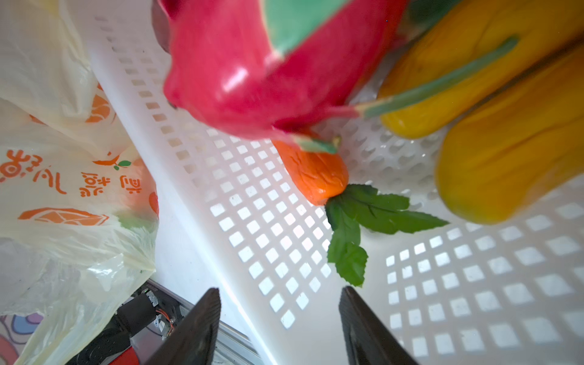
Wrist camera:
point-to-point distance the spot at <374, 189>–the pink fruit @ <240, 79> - 12.1 centimeters
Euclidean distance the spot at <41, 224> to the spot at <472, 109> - 33.8 centimeters
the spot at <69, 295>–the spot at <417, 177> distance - 31.7 centimeters
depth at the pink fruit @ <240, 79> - 6.7 centimeters
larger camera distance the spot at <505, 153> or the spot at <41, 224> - the spot at <41, 224>
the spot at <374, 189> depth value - 14.8 centimeters
